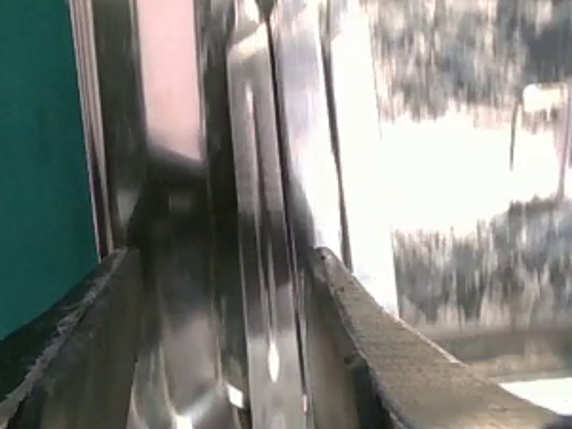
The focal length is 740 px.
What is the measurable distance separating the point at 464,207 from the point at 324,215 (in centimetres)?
3.2

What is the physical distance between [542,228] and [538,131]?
2.2 cm

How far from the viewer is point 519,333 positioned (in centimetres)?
17.2

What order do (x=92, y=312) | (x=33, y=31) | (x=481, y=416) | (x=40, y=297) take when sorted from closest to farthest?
(x=481, y=416) < (x=92, y=312) < (x=33, y=31) < (x=40, y=297)

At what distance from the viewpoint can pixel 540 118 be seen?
158 millimetres

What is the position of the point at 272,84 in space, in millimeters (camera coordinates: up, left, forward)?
(26, 3, 145)

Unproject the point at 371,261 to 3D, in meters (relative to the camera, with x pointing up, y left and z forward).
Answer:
(-0.010, -0.018, 0.160)

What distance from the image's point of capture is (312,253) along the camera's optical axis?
0.460ft

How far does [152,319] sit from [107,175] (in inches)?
1.25

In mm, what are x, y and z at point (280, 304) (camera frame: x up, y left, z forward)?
(-19, 1, 158)

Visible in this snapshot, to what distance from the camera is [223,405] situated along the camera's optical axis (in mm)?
167

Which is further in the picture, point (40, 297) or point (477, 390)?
point (40, 297)

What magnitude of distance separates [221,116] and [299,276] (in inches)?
1.45

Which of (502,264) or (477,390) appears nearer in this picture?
(477,390)

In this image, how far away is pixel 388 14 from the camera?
145mm

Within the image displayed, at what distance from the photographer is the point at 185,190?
151 mm

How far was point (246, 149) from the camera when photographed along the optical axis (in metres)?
0.15

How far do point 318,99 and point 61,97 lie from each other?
0.166 feet

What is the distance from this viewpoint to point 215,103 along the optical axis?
147mm

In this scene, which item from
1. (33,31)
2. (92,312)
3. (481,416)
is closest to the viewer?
(481,416)

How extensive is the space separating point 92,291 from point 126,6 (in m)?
0.06

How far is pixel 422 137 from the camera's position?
15.5 centimetres

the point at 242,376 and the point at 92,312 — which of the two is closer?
the point at 92,312
